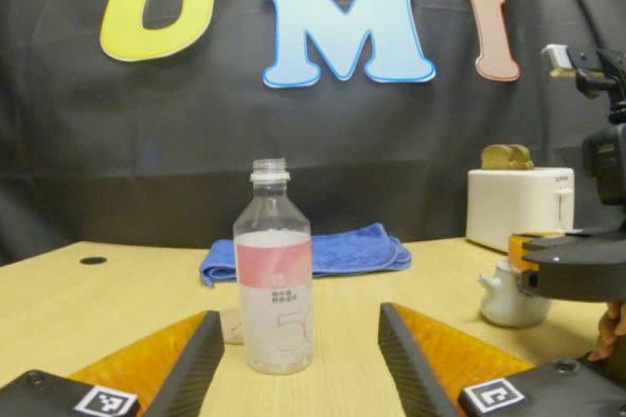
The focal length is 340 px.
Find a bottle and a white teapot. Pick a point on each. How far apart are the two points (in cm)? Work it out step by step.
Bottle: at (271, 230), depth: about 24.0 cm
White teapot: at (512, 309), depth: about 25.8 cm
Difference in the image plane: about 26.2 cm
Depth difference = 25.8 - 24.0 = 1.8 cm
Distance = sqrt(difference in the image plane^2 + depth difference^2) = sqrt(26.2^2 + 1.8^2) = 26.3 cm
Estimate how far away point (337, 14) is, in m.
0.676
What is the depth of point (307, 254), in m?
0.253
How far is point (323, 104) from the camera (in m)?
0.669
